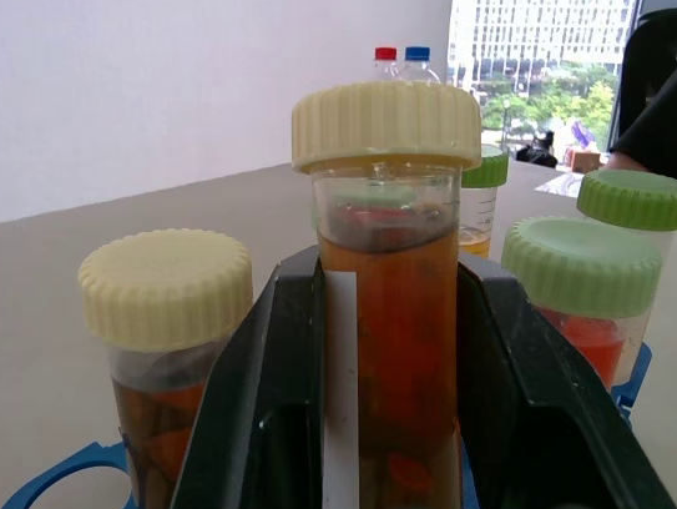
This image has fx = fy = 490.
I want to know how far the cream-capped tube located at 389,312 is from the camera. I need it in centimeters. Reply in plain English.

Along the camera's viewing axis, the cream-capped tube located at 389,312 is 7.9 centimeters out.

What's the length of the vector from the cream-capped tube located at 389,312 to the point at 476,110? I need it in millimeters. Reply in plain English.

distance from the cream-capped tube located at 389,312 to the point at 476,110 is roughly 38 millimeters

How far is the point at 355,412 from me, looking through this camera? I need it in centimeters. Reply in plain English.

The z-distance from the camera to the point at 355,412 is 8.3 centimeters.

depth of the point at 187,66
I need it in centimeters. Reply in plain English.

From the lens, the point at 187,66 is about 60.5 centimeters away.

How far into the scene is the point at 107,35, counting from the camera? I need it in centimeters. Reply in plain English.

The distance from the camera to the point at 107,35 is 53.2 centimeters.

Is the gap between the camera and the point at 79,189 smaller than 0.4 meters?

no

